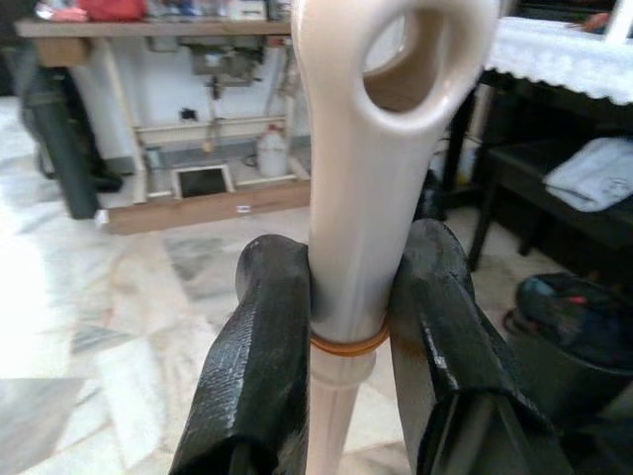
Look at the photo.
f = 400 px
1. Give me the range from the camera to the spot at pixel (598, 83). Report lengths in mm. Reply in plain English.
It's 926 mm away.
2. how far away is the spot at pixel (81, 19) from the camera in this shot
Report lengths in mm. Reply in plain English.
Estimated at 1284 mm.
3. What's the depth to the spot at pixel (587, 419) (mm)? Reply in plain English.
I'd estimate 881 mm.
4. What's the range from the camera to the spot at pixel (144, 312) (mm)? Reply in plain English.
That's 1190 mm.
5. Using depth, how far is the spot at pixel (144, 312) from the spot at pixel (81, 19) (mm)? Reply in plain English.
I get 952 mm.
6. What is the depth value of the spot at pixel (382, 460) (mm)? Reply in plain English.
865 mm, roughly.
